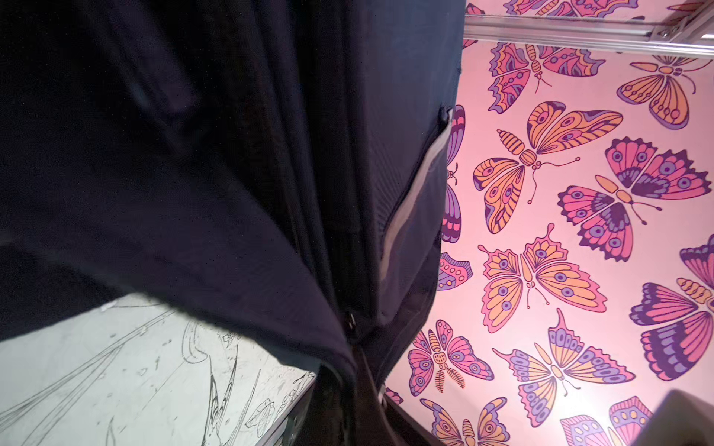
> From the camera's point of view, is the spot at (567, 174) or the spot at (136, 313) farther away?
The spot at (567, 174) is the farther one.
> For this image, determine the depth of the spot at (480, 357).
604 millimeters.
> please estimate depth for the spot at (510, 202)
About 580 millimeters from the camera.
> Please determine how far apart the spot at (136, 313) and the spot at (509, 354) are.
Best guess: 713 millimeters.
> How far is the spot at (480, 357) from the spot at (567, 174)?
It's about 438 millimeters.
> How far away does the spot at (551, 143) sit from the point where this was shot?
Around 549 millimeters.
> Quick check: how far is the spot at (551, 143) from the spot at (582, 384)?
Approximately 485 millimeters.
> distance from camera to the spot at (582, 384)?
Approximately 525 millimeters.
